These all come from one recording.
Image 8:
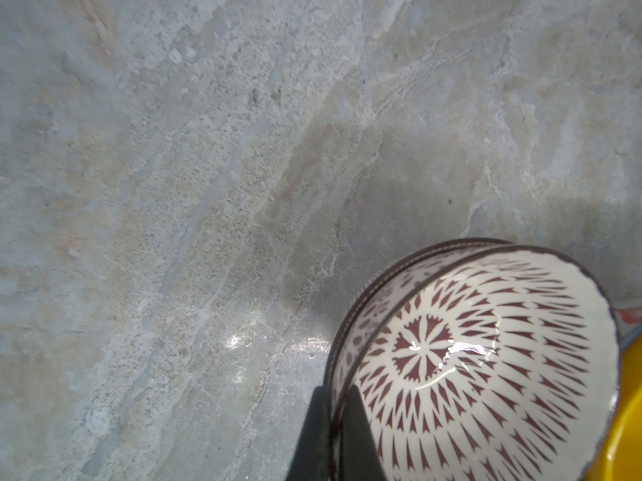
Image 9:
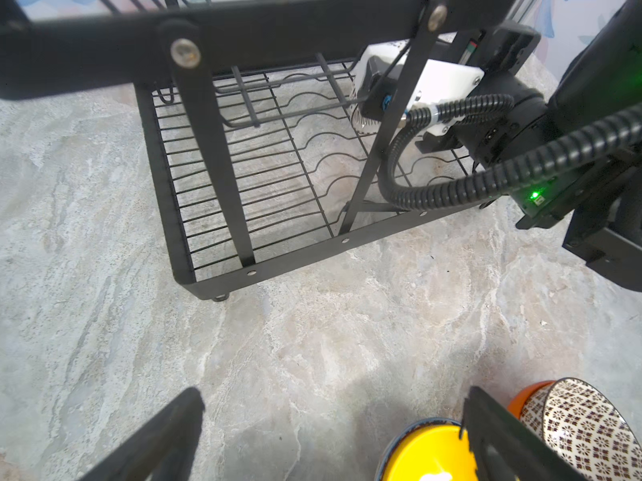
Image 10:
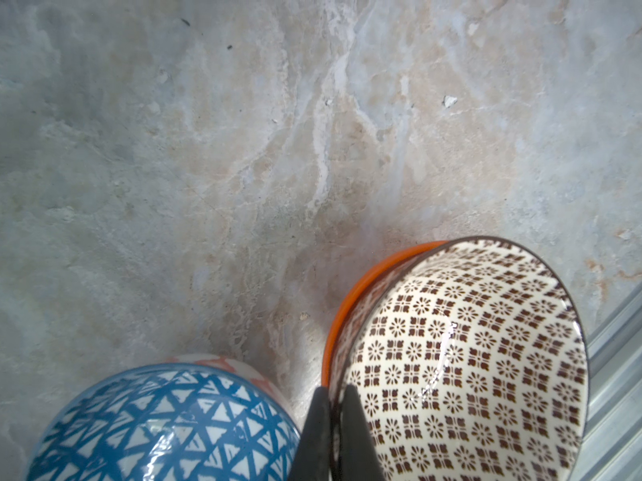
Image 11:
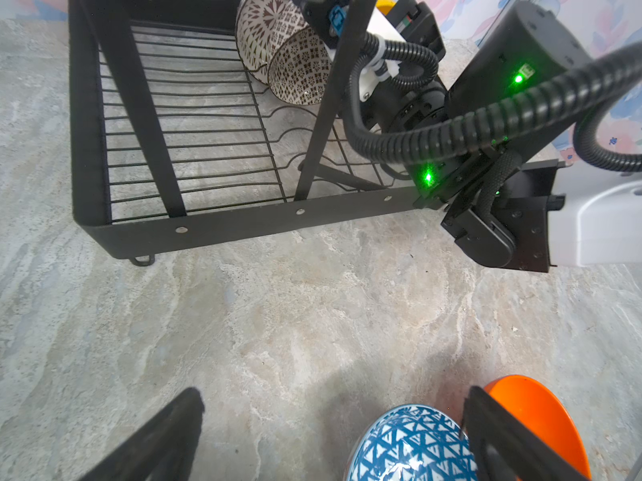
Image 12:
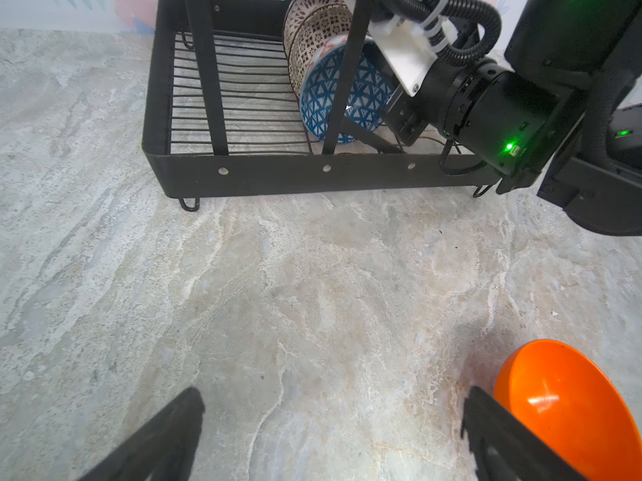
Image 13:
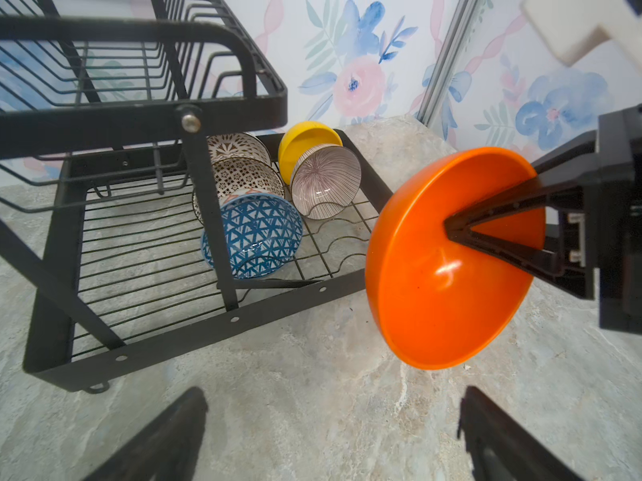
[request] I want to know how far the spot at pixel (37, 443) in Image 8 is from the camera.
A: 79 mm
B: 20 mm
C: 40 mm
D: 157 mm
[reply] D
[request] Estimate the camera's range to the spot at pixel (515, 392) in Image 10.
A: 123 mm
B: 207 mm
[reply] A
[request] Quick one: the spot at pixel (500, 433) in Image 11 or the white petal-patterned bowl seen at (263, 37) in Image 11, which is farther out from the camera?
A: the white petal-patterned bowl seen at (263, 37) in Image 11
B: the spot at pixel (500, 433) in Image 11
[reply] A
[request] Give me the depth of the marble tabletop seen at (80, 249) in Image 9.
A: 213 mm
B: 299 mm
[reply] B
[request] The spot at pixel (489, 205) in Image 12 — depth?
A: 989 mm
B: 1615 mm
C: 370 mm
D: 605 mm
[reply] C
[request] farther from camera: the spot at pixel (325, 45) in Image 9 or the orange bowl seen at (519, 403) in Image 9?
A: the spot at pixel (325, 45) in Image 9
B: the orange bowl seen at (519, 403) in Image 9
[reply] B
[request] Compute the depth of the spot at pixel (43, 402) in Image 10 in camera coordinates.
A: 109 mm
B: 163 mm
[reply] B
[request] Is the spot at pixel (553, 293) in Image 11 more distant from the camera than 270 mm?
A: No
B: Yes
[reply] B
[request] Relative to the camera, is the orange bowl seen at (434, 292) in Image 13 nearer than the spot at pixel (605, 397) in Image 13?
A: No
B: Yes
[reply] B
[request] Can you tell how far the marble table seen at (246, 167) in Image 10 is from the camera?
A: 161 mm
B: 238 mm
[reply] A
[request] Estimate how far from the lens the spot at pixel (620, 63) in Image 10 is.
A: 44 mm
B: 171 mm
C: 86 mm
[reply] B
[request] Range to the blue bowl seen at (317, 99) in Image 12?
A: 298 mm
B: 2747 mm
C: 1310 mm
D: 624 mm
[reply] A
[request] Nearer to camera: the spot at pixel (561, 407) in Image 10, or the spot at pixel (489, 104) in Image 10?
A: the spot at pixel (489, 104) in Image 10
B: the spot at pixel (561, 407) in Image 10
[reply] B
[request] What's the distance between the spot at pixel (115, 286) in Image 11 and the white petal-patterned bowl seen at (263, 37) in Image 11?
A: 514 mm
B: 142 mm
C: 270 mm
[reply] C
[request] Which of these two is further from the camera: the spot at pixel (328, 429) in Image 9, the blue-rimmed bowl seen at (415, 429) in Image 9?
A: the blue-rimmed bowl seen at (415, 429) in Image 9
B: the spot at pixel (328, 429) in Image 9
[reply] B
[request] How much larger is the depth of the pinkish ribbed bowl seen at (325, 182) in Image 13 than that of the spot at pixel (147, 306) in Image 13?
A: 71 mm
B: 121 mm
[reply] B
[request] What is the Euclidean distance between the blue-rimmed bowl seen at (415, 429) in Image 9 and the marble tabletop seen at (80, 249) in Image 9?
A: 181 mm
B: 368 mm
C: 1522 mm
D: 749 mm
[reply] B
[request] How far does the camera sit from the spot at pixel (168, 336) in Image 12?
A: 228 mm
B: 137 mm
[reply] A
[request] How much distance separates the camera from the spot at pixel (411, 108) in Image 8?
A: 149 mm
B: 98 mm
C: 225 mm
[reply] A
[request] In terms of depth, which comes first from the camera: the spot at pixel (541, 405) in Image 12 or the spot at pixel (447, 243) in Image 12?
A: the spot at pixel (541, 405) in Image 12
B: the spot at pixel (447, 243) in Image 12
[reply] A
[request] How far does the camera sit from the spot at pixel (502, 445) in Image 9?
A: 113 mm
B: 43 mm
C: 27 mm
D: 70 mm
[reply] D
